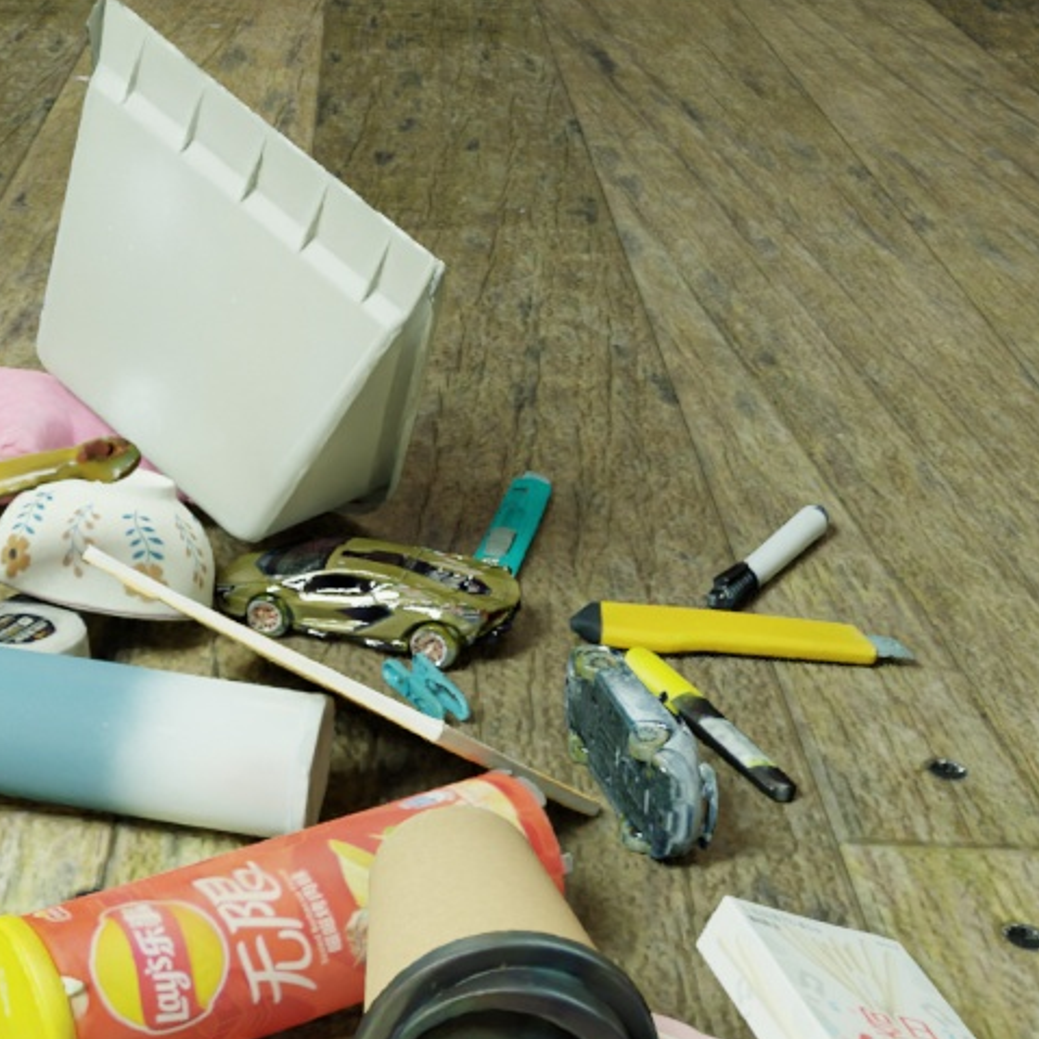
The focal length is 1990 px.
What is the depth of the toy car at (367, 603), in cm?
99.8
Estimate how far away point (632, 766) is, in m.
0.845
